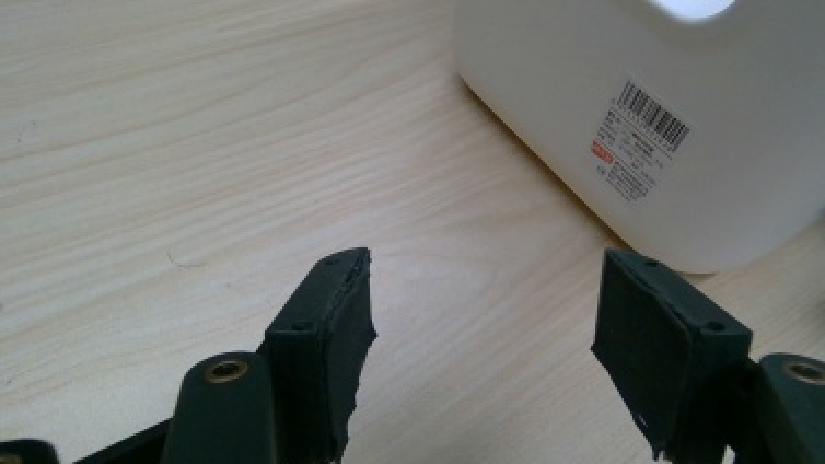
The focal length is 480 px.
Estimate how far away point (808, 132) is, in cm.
11.9
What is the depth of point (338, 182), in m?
0.194
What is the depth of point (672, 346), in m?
0.079
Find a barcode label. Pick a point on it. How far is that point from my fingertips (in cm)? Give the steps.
Where the fingertips would meet: at (487, 294), depth ≈ 11.4 cm
Barcode label: at (659, 123), depth ≈ 13.9 cm
Ahead = object depth - fingertip depth = 13.9 - 11.4 = 2.5 cm
Right of the fingertips ≈ 5.3 cm
Down from the fingertips ≈ -4.9 cm
Distance = √(ahead² + right² + down²) = √(2.5² + 5.3² + (-4.9)²) = 7.6 cm
